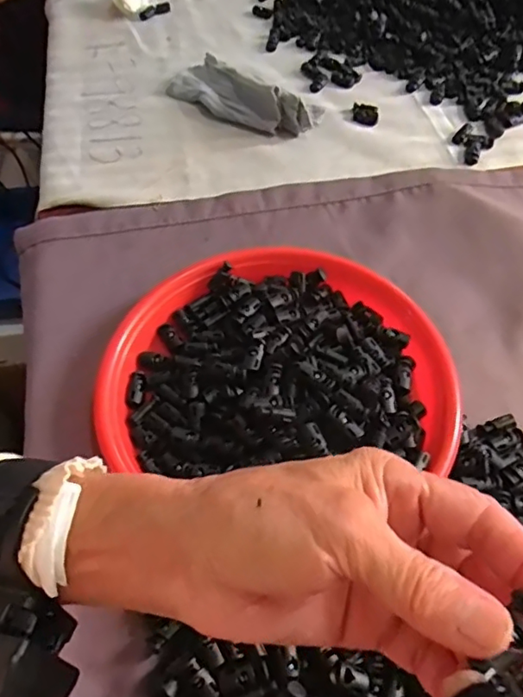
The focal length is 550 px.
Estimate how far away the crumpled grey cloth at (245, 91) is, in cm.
62.1
